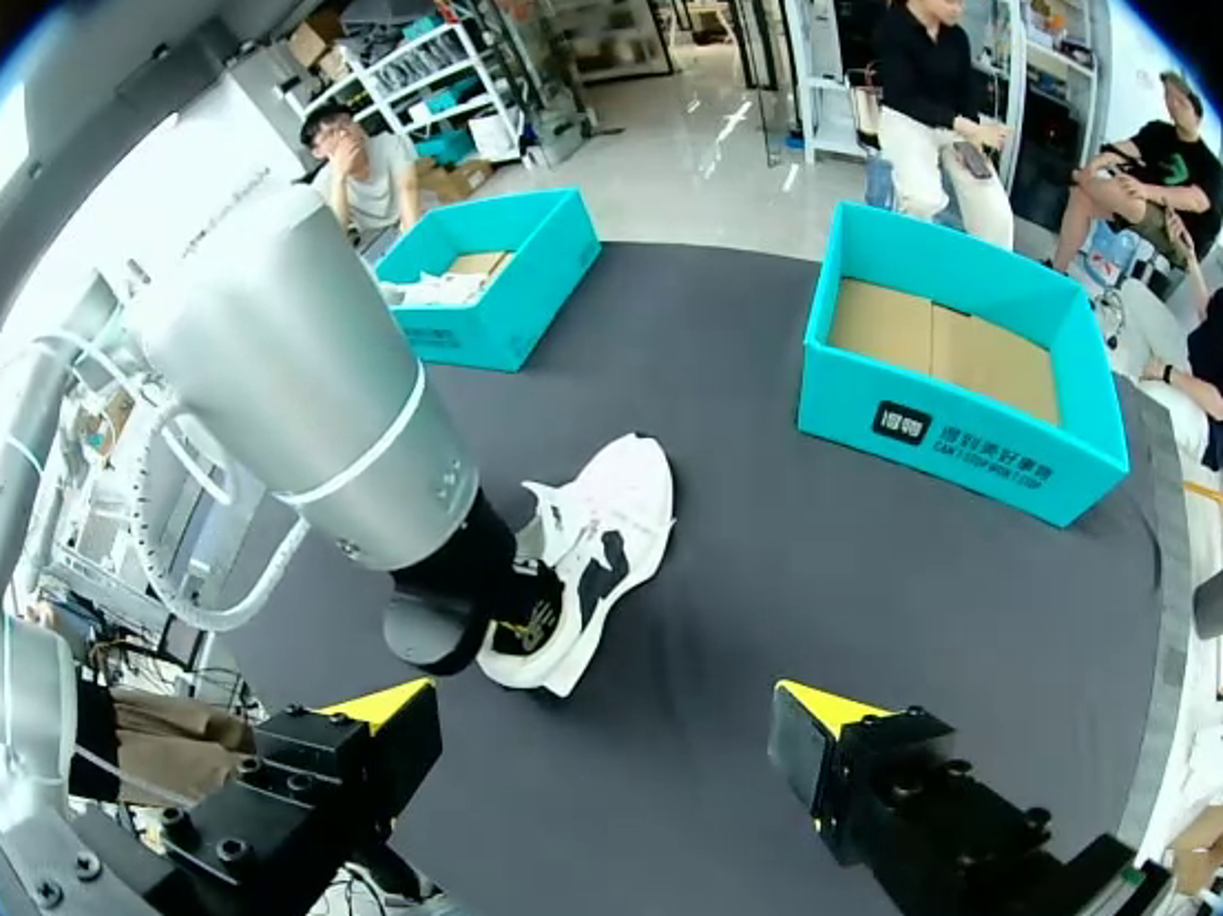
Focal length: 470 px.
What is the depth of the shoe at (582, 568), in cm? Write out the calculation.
True span: about 26.4 cm
Endpoints: (550, 689), (616, 441)
Span in the image = sqrt((616 - 550)^2 + (689 - 441)^2) = 257 px
Distance from the camera = focal length * true span / span in the image = 470 * 26.4 / 257 = 48.3 cm
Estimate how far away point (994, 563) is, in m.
0.365
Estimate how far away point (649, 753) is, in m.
0.405
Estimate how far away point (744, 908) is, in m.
0.314
